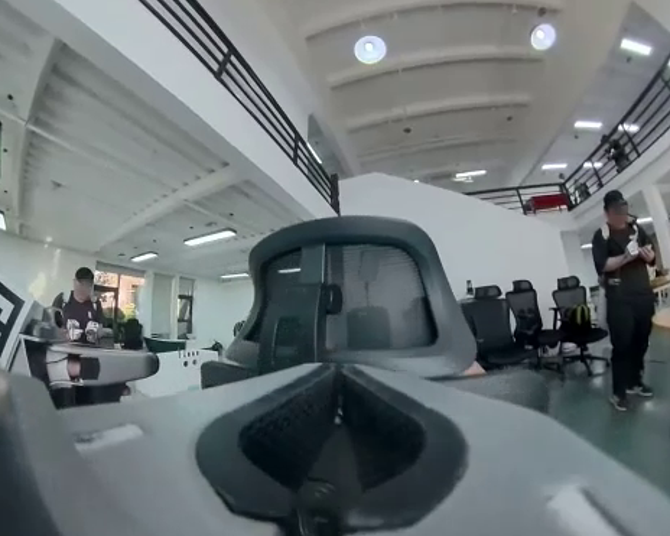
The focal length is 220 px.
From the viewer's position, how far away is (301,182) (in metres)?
2.520

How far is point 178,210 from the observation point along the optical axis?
2.657m

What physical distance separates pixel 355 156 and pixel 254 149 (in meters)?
5.586

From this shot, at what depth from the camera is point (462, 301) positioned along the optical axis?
2.682 m

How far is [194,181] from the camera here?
214.8 cm

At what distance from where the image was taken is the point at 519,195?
14.205 ft

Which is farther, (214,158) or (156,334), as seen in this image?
(156,334)

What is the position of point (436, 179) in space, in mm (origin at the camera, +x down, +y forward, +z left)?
(-3376, 7555, -3928)

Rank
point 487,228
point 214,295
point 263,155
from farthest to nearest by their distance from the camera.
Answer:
point 214,295
point 487,228
point 263,155

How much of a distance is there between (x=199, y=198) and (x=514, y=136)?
28.523 feet

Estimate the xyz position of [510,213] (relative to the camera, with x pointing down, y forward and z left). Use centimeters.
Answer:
(-89.3, 300.6, -295.5)

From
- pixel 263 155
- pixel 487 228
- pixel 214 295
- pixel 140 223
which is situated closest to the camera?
pixel 263 155

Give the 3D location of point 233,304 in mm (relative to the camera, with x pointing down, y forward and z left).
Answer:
(1041, 5882, 2878)

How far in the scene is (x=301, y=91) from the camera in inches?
122.98

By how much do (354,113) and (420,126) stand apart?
6.615 ft

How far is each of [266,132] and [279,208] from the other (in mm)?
1187

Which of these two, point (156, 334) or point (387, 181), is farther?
point (156, 334)

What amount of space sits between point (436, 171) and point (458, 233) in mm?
5374

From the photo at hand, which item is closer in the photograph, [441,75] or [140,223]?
[140,223]

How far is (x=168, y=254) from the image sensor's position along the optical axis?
14.259ft

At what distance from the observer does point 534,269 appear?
274.0cm

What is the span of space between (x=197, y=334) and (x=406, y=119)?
8.845 m

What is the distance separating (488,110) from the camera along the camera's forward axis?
4489 millimetres
